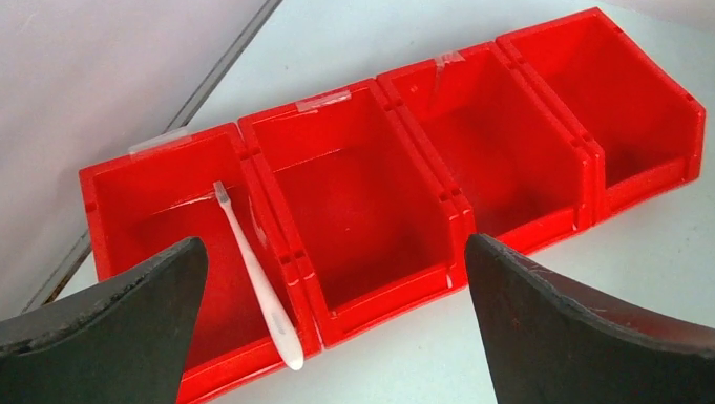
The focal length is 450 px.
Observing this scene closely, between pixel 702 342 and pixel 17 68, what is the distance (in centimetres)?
38.6

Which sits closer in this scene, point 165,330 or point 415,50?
point 165,330

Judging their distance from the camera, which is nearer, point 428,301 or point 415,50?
point 428,301

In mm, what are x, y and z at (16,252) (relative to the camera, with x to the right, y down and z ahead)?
(-280, 41, 357)

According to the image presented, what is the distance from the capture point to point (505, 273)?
0.378 ft

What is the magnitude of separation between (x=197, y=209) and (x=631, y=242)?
38.6 cm

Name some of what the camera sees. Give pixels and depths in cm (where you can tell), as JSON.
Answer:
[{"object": "red bin", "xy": [542, 75]}, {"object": "spare toothbrush", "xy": [253, 274], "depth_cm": 33.0}]

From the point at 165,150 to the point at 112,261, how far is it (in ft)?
0.302

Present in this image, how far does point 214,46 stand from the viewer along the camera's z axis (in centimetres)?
51.2

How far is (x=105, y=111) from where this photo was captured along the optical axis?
39.2 centimetres

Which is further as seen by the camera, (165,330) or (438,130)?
(438,130)

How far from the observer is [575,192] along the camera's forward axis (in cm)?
37.3

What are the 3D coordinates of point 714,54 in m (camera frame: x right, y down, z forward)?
(0.416, -0.173, 0.535)

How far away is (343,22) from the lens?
0.526 m

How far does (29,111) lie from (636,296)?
50.3cm

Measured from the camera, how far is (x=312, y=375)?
1.118ft

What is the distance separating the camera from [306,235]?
1.277 ft

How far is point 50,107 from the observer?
1.105ft
